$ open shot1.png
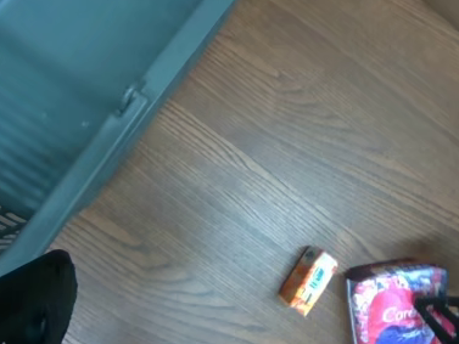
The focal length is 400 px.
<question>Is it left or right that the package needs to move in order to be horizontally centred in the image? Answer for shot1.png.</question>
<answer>left</answer>
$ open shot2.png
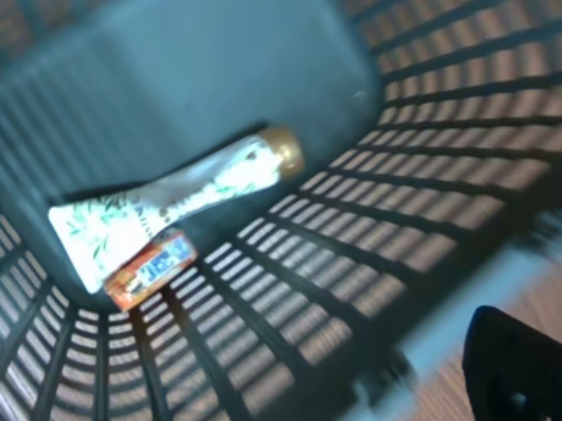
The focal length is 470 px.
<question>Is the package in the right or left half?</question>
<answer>left</answer>
